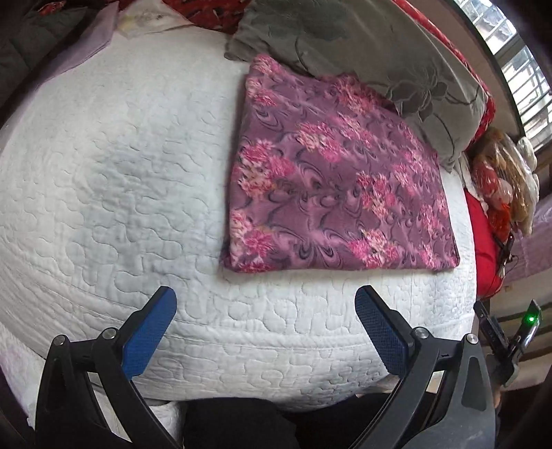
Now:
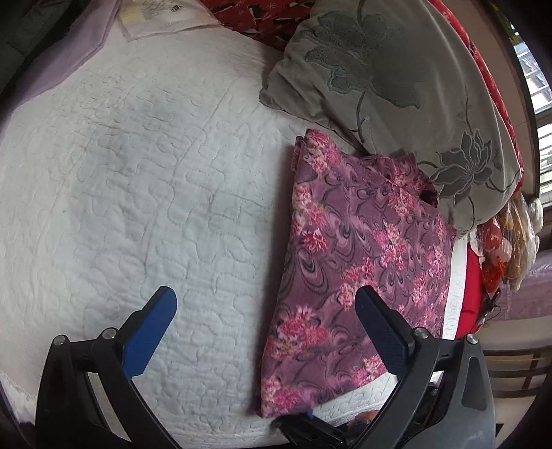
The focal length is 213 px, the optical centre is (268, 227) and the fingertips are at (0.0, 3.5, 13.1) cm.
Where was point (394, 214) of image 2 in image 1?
[349, 110]
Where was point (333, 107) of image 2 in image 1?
[276, 50]
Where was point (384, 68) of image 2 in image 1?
[309, 18]
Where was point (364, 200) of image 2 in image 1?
[312, 96]
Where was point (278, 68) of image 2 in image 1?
[234, 36]
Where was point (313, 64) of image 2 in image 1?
[257, 26]
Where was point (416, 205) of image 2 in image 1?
[371, 108]
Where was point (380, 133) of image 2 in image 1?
[321, 63]
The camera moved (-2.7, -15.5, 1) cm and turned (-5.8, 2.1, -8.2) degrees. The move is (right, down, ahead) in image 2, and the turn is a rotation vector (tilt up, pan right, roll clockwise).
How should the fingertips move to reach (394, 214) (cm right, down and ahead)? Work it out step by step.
Match in image 1: (349, 110)
Lens distortion: too large to triangulate
Depth ≈ 22.6 cm
Right of the camera ≈ 15.3 cm
Down from the camera ≈ -1.5 cm
Offset = (right, down, depth) - fingertips = (15.3, -1.5, 22.6) - (0.0, 3.5, 13.1) = (15.3, -5.0, 9.5) cm
Between the fingers? no
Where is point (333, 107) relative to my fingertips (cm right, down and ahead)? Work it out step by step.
Match in image 1: (276, 50)
Lens distortion: too large to triangulate
Depth ≈ 20.0 cm
Right of the camera ≈ 7.2 cm
Down from the camera ≈ -13.1 cm
Offset = (right, down, depth) - fingertips = (7.2, -13.1, 20.0) - (0.0, 3.5, 13.1) = (7.2, -16.6, 6.9) cm
Between the fingers? no
